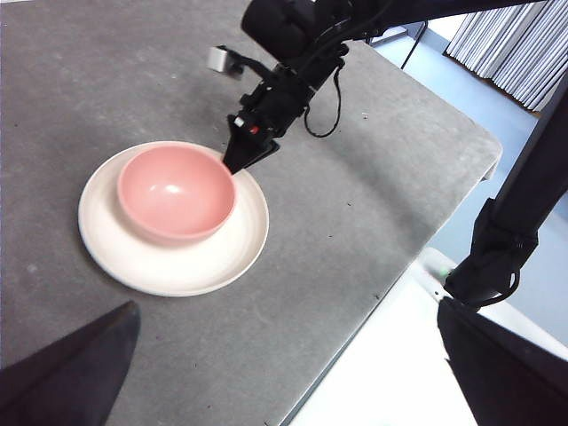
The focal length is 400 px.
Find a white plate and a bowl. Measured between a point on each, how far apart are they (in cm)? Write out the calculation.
White plate: at (198, 268), depth ≈ 47.4 cm
Bowl: at (176, 190), depth ≈ 51.7 cm
Gap across the image ≈ 10.2 cm
Depth gap = 51.7 - 47.4 = 4.3 cm
Straight-line distance = sqrt(gap across the image^2 + depth gap^2) = sqrt(10.2^2 + 4.3^2) = 11.1 cm
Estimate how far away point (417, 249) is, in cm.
62.4
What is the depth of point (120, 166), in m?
0.510
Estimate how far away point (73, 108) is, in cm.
58.8
